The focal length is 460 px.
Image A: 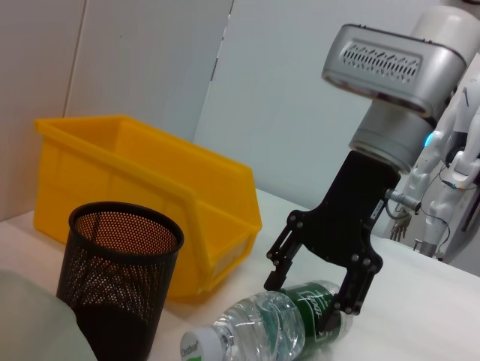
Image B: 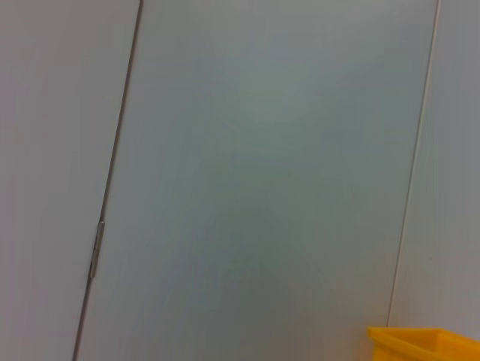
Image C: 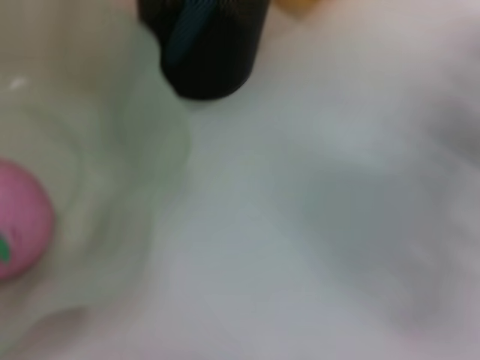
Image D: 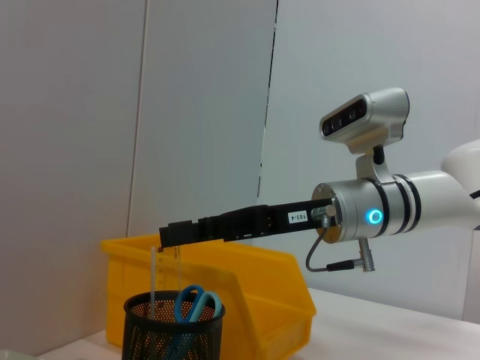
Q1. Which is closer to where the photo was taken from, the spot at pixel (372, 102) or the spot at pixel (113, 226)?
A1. The spot at pixel (372, 102)

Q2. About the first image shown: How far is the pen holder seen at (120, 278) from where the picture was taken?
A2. 31 centimetres

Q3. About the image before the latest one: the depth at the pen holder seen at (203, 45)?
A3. 27 centimetres

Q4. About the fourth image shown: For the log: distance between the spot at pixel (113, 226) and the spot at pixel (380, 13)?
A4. 61 centimetres

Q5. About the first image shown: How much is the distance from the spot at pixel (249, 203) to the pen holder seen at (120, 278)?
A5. 24 centimetres

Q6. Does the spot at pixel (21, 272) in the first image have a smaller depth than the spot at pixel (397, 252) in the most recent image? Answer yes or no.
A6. Yes

